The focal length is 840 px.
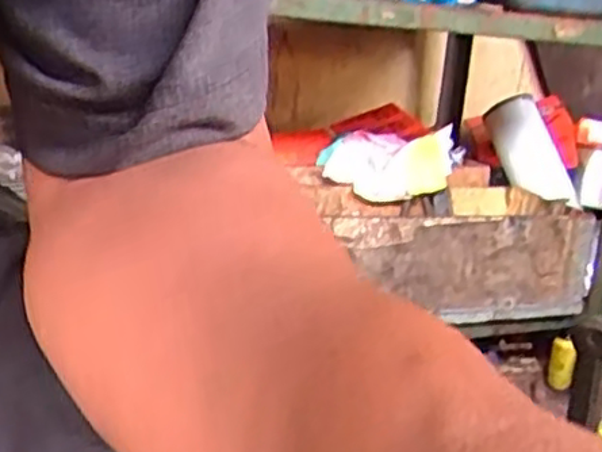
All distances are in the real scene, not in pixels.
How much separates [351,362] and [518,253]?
1.117 meters

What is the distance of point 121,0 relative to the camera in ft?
0.804

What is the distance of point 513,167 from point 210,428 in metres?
1.281

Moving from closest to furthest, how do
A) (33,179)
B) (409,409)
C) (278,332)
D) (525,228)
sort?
1. (409,409)
2. (278,332)
3. (33,179)
4. (525,228)

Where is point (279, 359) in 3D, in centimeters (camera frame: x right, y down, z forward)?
(-0.4, 2.3, 14.6)

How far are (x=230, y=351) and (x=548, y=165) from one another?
4.177 ft

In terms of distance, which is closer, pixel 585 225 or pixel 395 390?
pixel 395 390

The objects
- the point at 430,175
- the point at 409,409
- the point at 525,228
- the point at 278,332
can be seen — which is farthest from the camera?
the point at 430,175

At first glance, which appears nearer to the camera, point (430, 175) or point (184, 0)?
point (184, 0)

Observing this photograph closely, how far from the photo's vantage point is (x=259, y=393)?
0.478 feet

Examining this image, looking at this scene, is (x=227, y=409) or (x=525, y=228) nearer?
(x=227, y=409)

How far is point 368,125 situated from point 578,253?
396 millimetres

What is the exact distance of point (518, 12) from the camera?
3.673ft

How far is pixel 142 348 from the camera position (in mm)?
182

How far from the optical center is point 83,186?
0.251 metres

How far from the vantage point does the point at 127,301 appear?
195 millimetres

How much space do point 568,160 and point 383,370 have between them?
1.328 m

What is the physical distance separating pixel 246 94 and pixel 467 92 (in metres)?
1.320

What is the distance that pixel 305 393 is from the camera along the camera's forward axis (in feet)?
0.437

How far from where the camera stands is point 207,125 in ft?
0.838

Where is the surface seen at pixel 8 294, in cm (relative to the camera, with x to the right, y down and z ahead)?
(-9.7, 2.3, 28.0)

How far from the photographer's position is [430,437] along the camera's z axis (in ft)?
0.351

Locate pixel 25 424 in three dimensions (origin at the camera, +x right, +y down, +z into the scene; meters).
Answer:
(-0.081, 0.058, 0.249)
